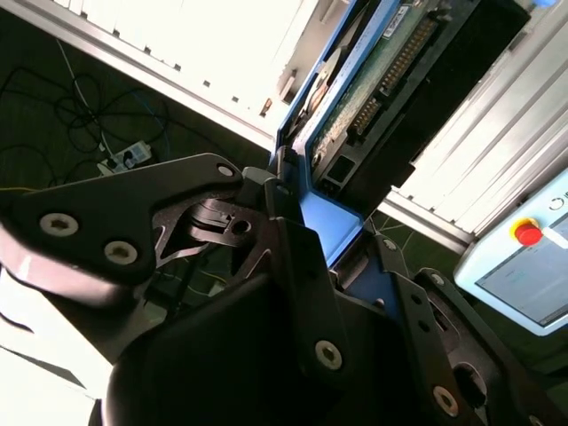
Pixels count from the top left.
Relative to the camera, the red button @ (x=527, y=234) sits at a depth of 458 millimetres.
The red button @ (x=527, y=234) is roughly 30 millimetres across.
